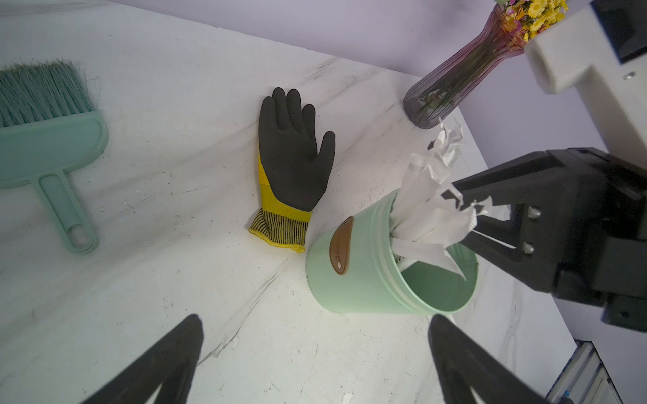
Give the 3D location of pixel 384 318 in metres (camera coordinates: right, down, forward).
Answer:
(0.094, 0.159, 0.322)

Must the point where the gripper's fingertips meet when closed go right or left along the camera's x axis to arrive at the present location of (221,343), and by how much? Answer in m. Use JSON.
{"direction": "left", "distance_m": 0.098}

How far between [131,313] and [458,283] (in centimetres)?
30.3

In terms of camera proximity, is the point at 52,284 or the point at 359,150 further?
the point at 359,150

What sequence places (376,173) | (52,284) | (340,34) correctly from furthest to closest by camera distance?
(340,34)
(376,173)
(52,284)

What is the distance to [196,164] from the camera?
0.281 meters

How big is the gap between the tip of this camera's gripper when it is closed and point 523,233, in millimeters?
135

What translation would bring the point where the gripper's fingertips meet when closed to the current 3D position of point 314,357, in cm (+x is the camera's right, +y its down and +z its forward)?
(-0.4, 12.2, 16.9)

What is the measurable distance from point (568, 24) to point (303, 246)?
272 millimetres

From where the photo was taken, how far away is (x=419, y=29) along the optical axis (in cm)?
51.8

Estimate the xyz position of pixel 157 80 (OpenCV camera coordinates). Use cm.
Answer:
(-20.9, -14.6, 29.7)

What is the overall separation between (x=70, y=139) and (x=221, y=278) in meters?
0.200

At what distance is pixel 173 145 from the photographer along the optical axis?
27.7 centimetres

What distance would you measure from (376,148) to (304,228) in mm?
230

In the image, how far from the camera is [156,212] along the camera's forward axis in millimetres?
245

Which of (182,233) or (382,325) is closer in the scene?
(182,233)

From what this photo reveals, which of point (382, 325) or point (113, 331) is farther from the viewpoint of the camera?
point (382, 325)

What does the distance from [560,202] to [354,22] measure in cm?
48.1

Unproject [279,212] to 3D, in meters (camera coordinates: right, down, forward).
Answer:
(-0.051, 0.017, 0.295)

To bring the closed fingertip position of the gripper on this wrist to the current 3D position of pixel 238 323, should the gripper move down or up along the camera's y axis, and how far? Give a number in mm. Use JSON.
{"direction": "down", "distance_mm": 74}

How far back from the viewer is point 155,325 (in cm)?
21.3

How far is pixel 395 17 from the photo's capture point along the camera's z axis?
47.5cm

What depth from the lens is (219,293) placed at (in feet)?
0.804

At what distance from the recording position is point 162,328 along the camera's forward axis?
0.215 metres

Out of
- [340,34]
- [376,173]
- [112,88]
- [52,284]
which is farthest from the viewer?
[340,34]

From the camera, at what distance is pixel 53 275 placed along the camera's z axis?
19.5 cm

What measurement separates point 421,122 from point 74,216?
59.5cm
